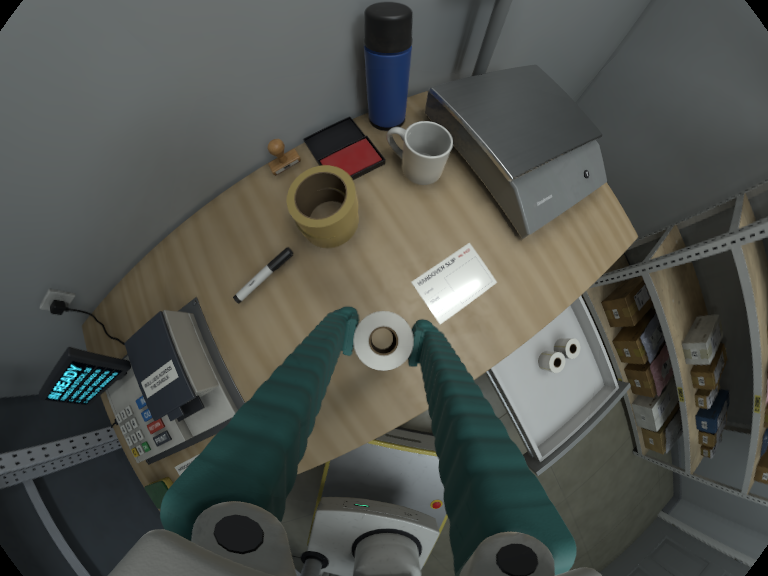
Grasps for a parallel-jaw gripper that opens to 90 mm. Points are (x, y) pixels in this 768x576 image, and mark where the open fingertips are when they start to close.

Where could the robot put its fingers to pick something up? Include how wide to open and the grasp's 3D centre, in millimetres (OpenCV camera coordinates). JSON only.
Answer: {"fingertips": [[400, 144], [451, 156]], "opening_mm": 90, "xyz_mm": [71, -234, 427]}

